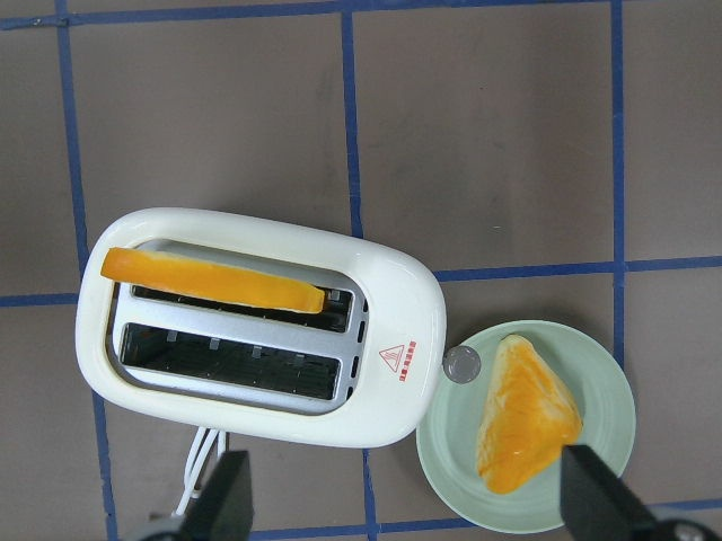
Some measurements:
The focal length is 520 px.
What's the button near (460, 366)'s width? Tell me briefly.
The true width of the button near (460, 366) is 2.4cm.
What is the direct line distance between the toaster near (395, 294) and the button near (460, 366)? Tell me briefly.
The Euclidean distance from the toaster near (395, 294) to the button near (460, 366) measures 6.7cm.
